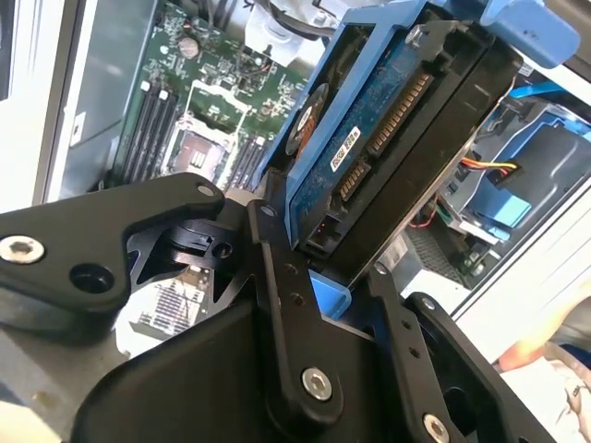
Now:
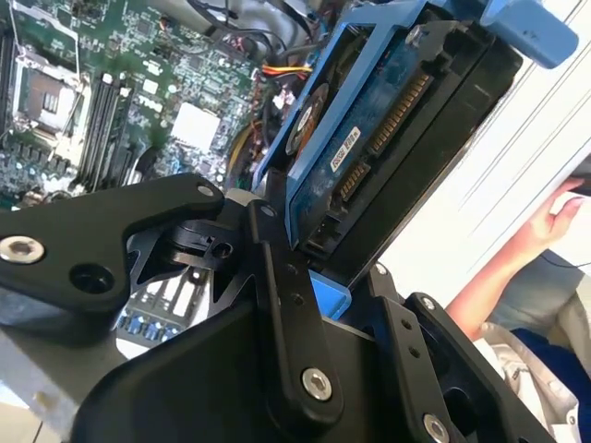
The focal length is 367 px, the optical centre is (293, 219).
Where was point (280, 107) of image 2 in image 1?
hidden
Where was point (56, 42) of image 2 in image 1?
[214, 108]
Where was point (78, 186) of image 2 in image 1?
hidden
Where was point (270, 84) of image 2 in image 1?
hidden
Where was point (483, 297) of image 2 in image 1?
[548, 319]
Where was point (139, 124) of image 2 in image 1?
hidden
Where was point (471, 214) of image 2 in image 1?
[561, 251]
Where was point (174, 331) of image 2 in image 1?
hidden
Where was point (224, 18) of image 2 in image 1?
hidden
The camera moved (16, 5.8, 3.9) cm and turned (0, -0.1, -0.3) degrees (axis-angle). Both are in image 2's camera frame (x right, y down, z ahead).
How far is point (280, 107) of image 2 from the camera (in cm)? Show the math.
Same point in image 1: hidden, so can't triangulate
Depth by eye ≈ 36.1 cm
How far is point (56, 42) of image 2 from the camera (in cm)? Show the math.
Same point in image 1: (214, 108)
Lens distortion: small
With the camera's turn undone = (214, 108) rotated by (0, 0.1, 0.3) degrees = (215, 108)
Parallax in x = 215 - 56 = 159 px
Pixels from centre = 215 - 293 = -78 px
Depth = (focal length * move right - pixels from centre * move ahead) / parallax = (367 * 16 - (-78) * 3.9) / 159 = (5872 - (-304.2)) / 159 = 6176.2 / 159 = 38.8 cm
